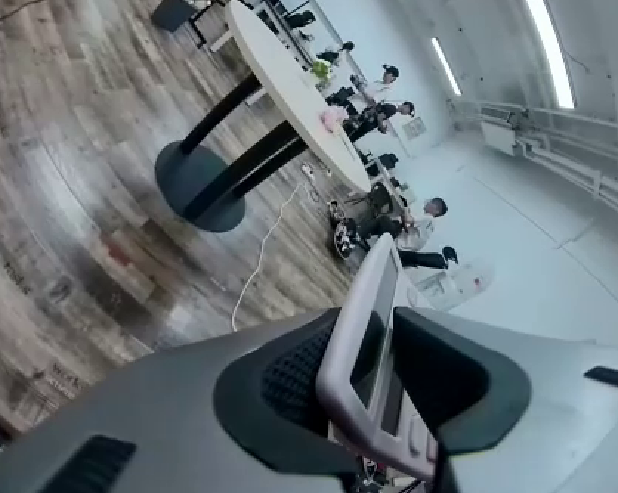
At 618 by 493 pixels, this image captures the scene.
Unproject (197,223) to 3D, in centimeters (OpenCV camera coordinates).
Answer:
(-56.1, -10.0, 111.8)

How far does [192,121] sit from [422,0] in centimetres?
539.3

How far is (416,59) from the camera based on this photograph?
3.832 metres

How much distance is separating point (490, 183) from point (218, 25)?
4.940 meters

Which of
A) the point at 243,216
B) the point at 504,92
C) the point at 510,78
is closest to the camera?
the point at 243,216

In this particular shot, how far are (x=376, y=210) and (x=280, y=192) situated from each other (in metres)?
2.024

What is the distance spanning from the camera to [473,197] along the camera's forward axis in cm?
307.2

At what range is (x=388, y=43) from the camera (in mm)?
3737

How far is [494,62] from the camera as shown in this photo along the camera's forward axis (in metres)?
2.215

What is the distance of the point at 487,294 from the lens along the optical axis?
2.102m

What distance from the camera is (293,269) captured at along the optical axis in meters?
1.617

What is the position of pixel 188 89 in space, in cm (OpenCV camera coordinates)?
(-95.8, -109.2, 137.8)

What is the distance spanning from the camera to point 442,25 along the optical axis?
2.679 meters

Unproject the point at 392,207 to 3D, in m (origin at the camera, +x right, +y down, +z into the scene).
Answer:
(1.335, -0.615, 3.395)

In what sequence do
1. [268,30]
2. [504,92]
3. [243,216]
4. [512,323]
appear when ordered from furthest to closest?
[504,92] → [512,323] → [243,216] → [268,30]

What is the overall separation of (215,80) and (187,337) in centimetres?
204.3

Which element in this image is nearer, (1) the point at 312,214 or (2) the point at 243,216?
(2) the point at 243,216

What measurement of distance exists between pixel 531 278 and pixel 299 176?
9.578ft

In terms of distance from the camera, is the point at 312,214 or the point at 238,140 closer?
the point at 238,140

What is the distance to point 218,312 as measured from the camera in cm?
101.8

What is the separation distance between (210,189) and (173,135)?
1.803 ft

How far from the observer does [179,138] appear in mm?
1201
